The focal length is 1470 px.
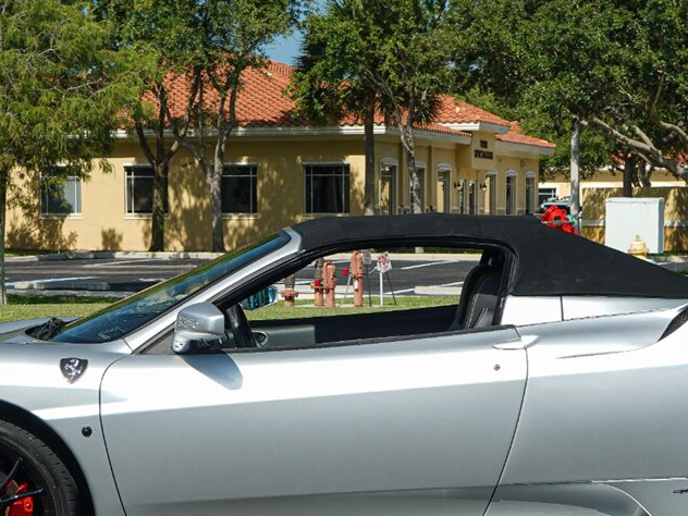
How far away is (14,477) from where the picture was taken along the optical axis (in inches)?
200

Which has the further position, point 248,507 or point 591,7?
point 591,7

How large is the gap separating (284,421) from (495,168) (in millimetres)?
54874

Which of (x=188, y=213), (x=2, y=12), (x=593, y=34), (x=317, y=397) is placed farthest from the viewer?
(x=188, y=213)

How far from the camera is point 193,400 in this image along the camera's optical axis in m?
5.04

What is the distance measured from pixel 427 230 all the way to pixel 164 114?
1609 inches

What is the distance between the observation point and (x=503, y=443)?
5031mm

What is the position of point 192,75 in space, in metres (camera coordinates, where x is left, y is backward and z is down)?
(4.65, -45.63, -5.57)

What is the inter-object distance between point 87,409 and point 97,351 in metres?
0.26

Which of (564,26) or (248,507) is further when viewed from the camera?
(564,26)

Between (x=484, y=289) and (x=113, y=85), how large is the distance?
18.0 m

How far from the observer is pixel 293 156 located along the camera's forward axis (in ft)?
156

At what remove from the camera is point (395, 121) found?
1800 inches

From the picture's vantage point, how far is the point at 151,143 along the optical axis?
4942 cm

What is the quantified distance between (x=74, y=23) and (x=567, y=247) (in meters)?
18.7

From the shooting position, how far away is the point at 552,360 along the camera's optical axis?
507cm

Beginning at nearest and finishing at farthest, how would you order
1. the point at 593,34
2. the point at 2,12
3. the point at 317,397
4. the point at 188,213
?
the point at 317,397 < the point at 2,12 < the point at 593,34 < the point at 188,213

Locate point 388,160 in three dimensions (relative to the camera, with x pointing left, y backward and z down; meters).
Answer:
(-1.45, -48.46, -3.18)

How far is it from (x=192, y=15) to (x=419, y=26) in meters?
6.78

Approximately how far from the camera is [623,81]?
2922cm

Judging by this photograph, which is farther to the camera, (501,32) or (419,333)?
(501,32)

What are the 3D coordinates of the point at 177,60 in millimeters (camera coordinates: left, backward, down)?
(4804, -43166, -5711)

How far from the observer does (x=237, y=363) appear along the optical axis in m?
5.12
